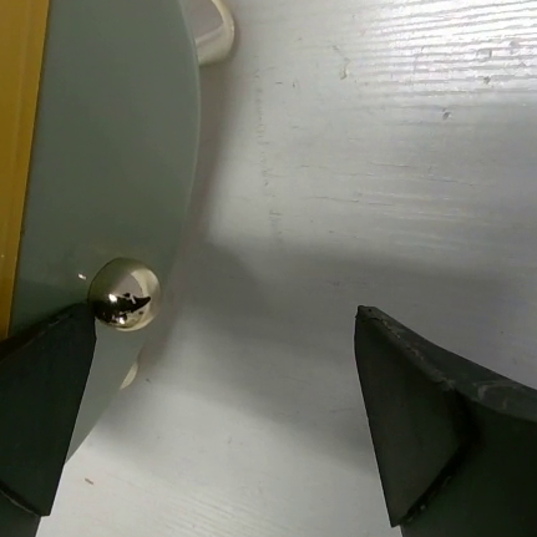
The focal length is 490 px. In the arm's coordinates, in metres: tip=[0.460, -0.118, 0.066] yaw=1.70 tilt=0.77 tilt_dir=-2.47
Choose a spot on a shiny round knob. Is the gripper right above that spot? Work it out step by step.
Shiny round knob: at (126, 288)
Going straight down, the gripper lands at: (284, 276)
Error right in the image ~ -0.025 m
Error up in the image ~ 0.009 m (as if seen from straight overhead; perspective puts the point's pixel below the landing spot)
Image right, in the arm's axes = (cos(yaw), sin(yaw)) = (cos(1.70), sin(1.70)) = (-0.129, 0.992)
Image up, in the arm's axes = (-sin(yaw), cos(yaw)) = (-0.992, -0.129)
Move = error right * image right + error up * image up = -0.025 * (-0.129, 0.992) + 0.009 * (-0.992, -0.129) = (-0.006, -0.026) m
Goal = tip + move = (0.460, -0.118) + (-0.006, -0.026) = (0.454, -0.144) m
Length of the move = sqrt((-0.006)**2 + (-0.026)**2) = 0.027 m
Lined up (within 0.02 m)? 0.027 >= 0.02, so no
